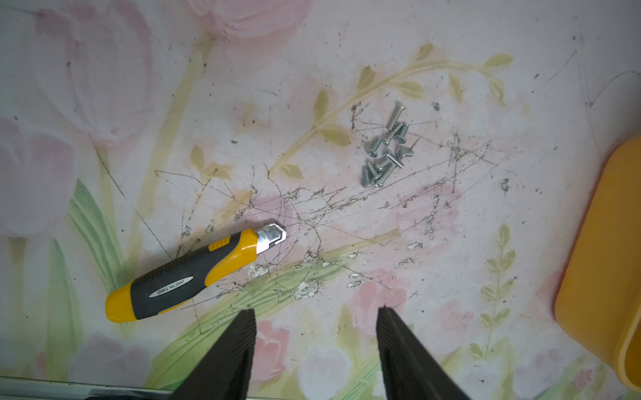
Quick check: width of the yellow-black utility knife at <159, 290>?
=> approx. 32 mm
